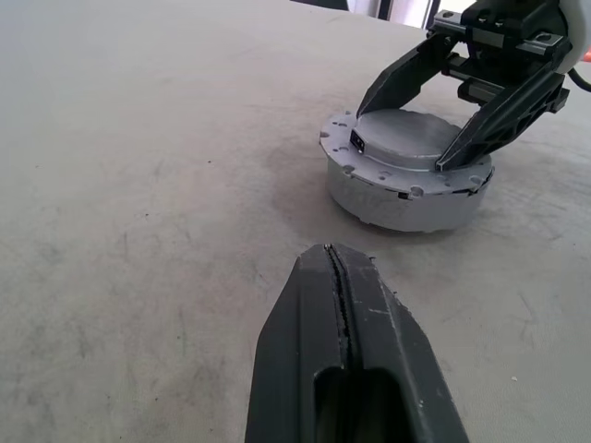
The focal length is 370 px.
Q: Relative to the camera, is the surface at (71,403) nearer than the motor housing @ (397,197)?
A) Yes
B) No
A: A
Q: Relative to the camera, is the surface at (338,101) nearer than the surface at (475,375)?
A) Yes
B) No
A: B
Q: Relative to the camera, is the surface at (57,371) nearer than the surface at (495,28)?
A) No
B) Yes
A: B
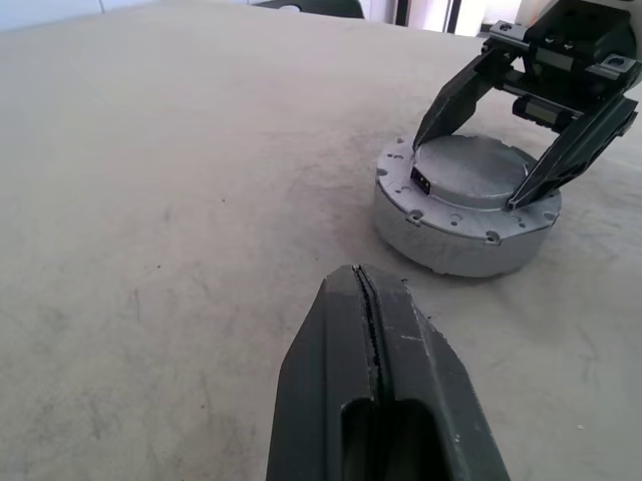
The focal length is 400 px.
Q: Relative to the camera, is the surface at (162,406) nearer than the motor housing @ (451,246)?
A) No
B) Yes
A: B
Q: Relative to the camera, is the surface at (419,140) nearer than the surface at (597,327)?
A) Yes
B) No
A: B
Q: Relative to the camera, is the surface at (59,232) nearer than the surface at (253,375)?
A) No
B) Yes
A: A
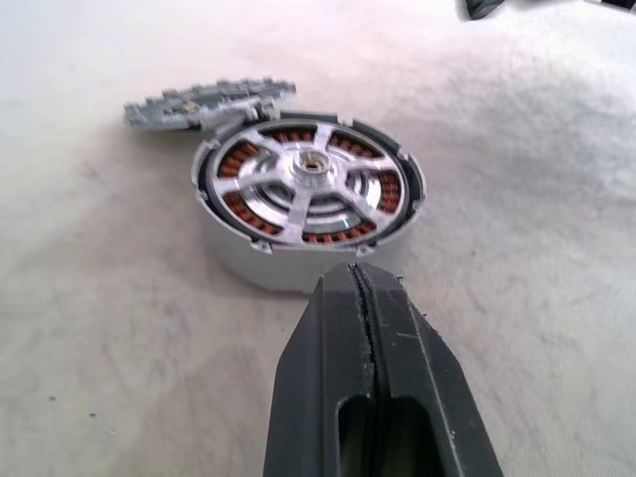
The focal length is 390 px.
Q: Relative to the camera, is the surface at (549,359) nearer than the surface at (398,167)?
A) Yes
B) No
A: A
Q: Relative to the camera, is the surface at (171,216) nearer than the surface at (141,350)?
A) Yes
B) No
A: B
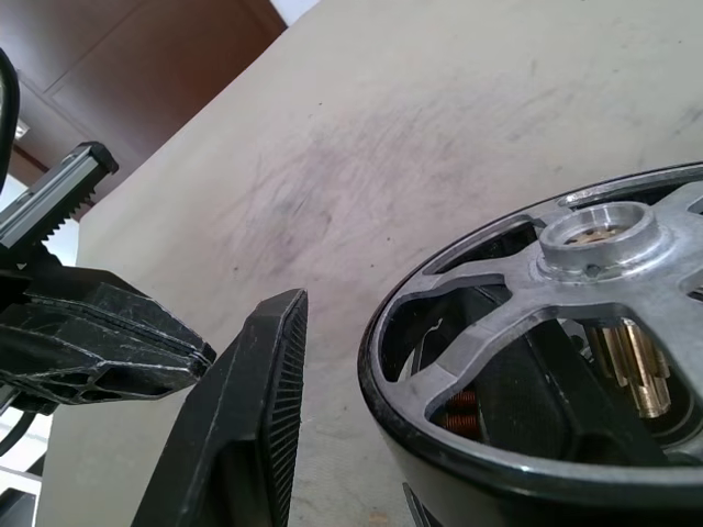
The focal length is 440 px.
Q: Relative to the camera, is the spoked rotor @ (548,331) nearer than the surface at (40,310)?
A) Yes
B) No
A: A
